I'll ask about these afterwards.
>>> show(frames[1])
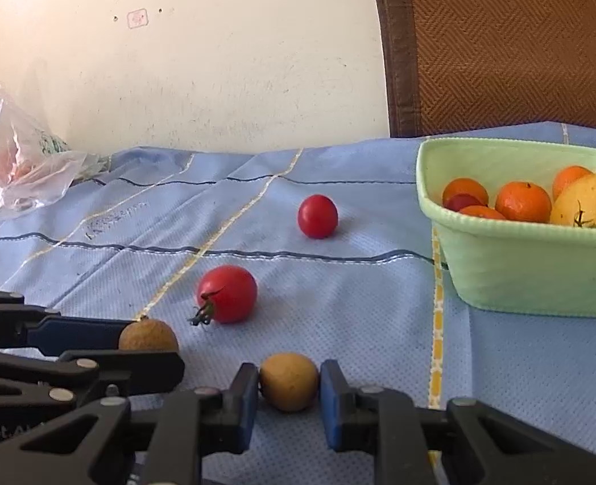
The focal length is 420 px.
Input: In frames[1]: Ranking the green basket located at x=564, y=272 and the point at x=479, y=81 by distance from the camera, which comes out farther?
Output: The point at x=479, y=81.
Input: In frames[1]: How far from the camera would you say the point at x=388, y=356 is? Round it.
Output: Approx. 0.18m.
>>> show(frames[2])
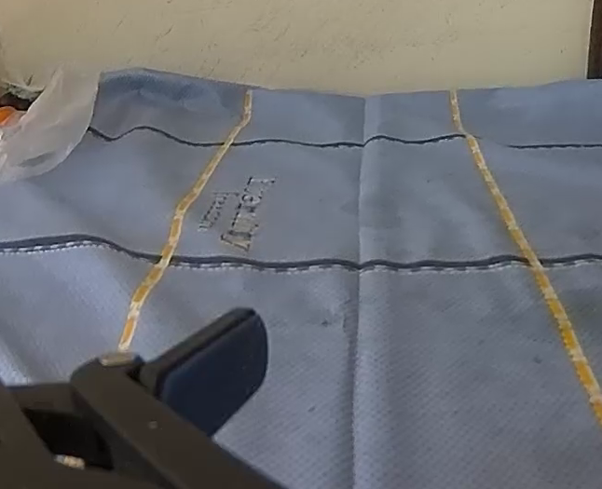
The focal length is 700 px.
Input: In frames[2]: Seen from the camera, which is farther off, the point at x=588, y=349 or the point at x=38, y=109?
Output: The point at x=38, y=109.
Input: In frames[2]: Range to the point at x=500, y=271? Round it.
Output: Approx. 0.27m.
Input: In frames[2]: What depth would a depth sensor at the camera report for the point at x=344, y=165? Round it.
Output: Approx. 0.39m.
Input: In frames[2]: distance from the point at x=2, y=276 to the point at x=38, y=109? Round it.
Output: Approx. 0.08m.
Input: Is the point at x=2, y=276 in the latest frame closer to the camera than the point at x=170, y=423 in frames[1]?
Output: No.
